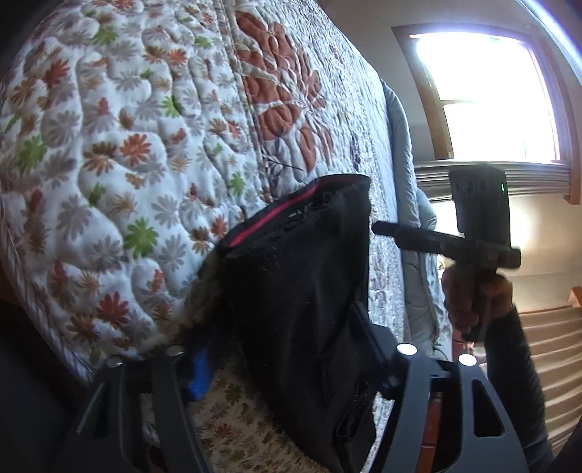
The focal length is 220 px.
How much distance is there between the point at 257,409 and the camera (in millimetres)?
122

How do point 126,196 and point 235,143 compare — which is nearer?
point 126,196

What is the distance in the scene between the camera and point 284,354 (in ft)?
0.36

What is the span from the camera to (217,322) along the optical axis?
0.10 m

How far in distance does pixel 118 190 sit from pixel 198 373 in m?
0.07

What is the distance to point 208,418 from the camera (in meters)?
0.09

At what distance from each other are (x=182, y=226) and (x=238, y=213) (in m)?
0.04

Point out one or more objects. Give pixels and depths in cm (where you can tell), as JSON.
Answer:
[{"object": "floral quilt", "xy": [120, 145], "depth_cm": 6.0}, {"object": "bright window", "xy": [483, 95]}]

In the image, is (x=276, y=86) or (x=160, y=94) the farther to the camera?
(x=276, y=86)

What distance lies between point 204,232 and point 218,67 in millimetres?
105

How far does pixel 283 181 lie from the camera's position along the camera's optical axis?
0.16 m

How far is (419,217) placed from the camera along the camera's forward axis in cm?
121.5

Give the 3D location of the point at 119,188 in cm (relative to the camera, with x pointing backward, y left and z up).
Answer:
(-6.2, 6.3, 2.2)

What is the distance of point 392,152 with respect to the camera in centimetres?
109.4

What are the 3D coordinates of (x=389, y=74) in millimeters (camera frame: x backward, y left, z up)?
(-1429, -898, 1581)

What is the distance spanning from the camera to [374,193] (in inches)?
19.89

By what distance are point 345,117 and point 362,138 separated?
0.14 metres

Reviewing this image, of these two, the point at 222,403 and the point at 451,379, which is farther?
the point at 222,403
